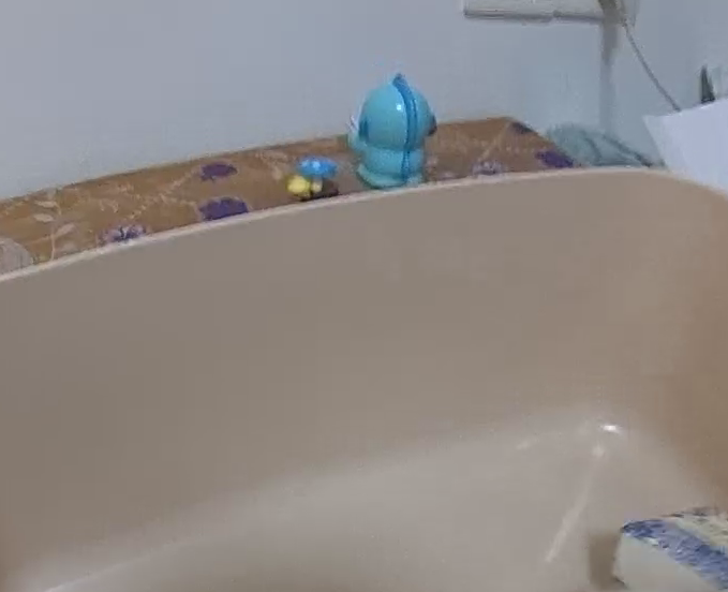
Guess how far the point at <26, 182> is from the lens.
I'd estimate 485 millimeters.
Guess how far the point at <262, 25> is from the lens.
I'd estimate 508 millimeters.
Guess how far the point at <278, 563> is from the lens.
I'd estimate 258 millimeters.
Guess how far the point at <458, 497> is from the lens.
I'd estimate 289 millimeters.
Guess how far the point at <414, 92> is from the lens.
I'd estimate 484 millimeters.
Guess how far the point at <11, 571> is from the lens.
I'd estimate 231 millimeters.
